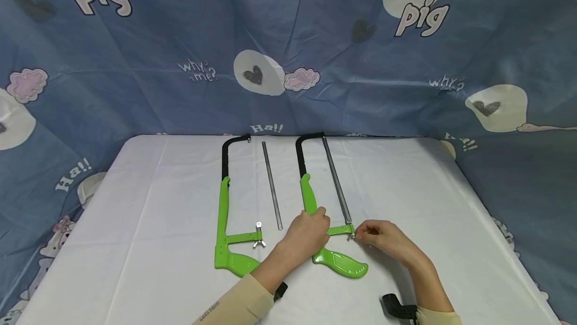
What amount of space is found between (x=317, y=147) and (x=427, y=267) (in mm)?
425

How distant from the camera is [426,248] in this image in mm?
507

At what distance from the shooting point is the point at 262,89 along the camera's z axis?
1.785 feet

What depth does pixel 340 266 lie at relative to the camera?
1.549 feet

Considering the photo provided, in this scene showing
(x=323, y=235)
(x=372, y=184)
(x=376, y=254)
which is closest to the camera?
(x=323, y=235)

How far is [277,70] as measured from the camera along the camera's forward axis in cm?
48.6

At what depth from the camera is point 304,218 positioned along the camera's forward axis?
462mm

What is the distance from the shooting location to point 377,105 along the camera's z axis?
625mm

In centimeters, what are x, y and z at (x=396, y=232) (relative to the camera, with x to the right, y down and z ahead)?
(21.8, 15.7, 46.1)

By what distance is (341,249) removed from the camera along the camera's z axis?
0.501 meters

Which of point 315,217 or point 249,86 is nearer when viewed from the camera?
point 315,217

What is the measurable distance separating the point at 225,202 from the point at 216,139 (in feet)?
0.803

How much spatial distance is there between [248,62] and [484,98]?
1.748ft

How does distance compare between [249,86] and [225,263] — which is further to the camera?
[249,86]

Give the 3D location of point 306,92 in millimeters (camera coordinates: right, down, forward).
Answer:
(43, -188, 545)

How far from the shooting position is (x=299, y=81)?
51.9 cm

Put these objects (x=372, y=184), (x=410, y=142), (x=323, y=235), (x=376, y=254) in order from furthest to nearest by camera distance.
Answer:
(x=410, y=142) > (x=372, y=184) > (x=376, y=254) > (x=323, y=235)

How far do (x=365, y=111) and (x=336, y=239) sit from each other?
388 mm

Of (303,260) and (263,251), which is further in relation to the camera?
(263,251)

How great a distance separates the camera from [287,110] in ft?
2.004

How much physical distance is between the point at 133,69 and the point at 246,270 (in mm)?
550

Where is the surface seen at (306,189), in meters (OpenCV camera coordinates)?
(0.049, 0.078, 0.600)

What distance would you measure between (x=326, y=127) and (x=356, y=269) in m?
0.421
